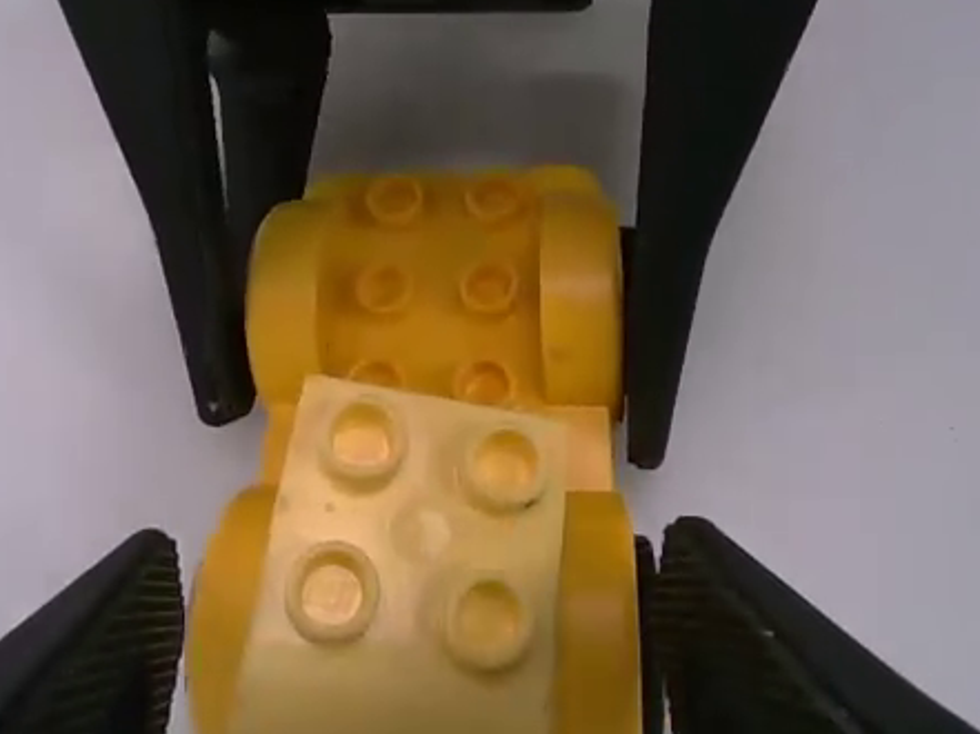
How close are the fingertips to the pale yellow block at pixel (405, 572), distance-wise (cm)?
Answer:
0.5 centimeters away.
